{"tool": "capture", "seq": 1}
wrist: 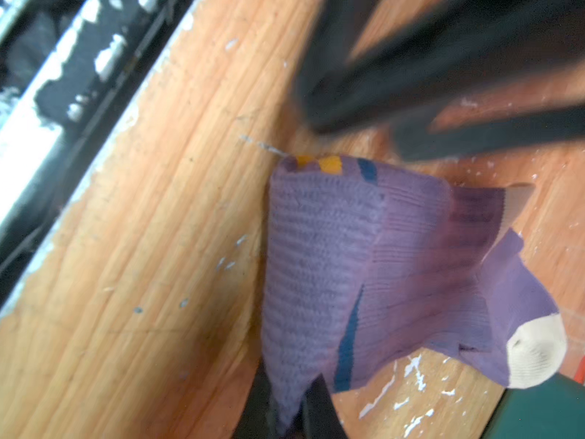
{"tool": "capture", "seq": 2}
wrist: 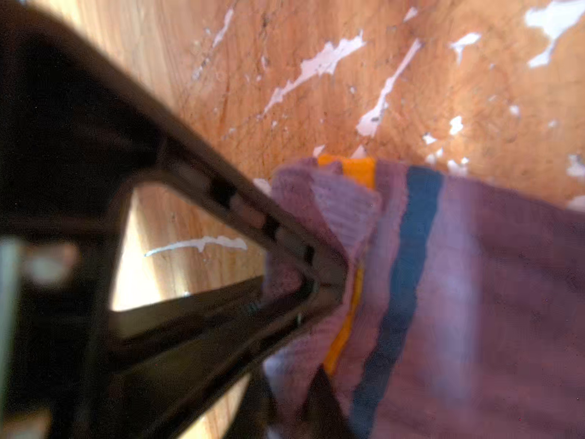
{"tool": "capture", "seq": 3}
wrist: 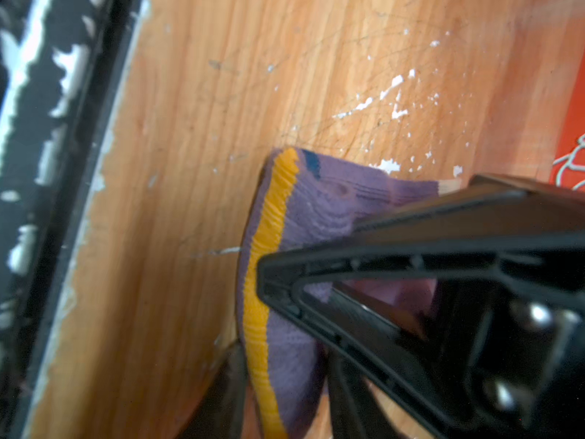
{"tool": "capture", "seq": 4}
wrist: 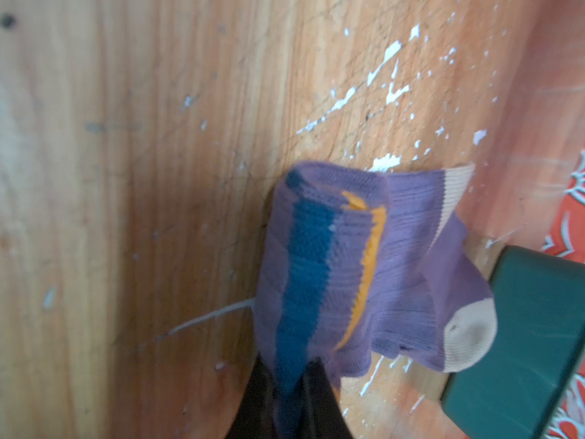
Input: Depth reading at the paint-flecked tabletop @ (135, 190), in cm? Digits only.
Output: 5.8
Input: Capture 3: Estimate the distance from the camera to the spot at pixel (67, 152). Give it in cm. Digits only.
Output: 5.9
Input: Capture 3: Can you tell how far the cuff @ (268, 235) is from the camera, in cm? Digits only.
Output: 7.9
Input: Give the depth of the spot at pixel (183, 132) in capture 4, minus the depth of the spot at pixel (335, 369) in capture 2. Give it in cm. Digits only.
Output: -2.3
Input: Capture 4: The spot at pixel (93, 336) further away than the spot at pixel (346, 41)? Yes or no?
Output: no
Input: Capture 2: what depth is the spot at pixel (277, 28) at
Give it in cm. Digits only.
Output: 8.0
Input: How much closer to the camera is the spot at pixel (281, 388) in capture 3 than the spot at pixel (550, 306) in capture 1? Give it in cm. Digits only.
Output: 12.3
